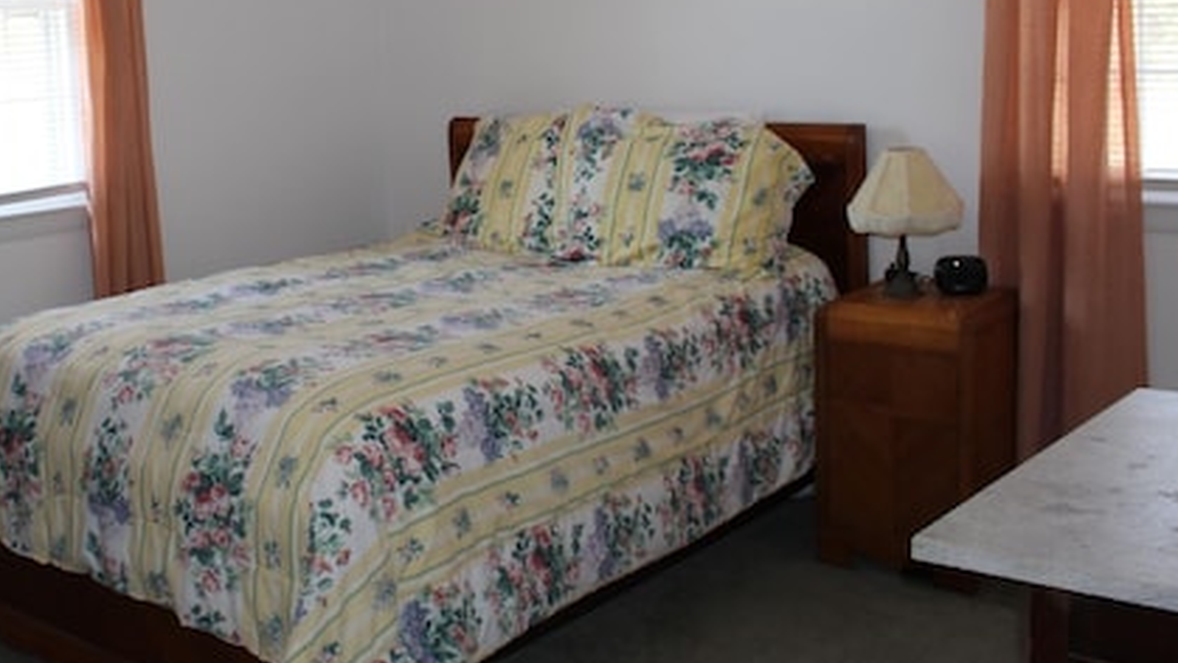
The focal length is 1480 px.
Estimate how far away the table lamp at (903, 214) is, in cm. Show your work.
Edge pixels: (951, 182), (885, 289)
Real size ≈ 29.6 cm
Apparent size = √((951 - 885)² + (289 - 182)²) = 126 px
Distance from the camera = focal length · real size / apparent size = 1480 · 29.6 / 126 = 347.7 cm
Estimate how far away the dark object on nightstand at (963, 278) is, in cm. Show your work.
Edge pixels: (931, 276), (988, 276)
Real size ≈ 13.3 cm
Apparent size = 988 - 931 = 57 px
Distance from the camera = focal length · real size / apparent size = 1480 · 13.3 / 57 = 345.3 cm
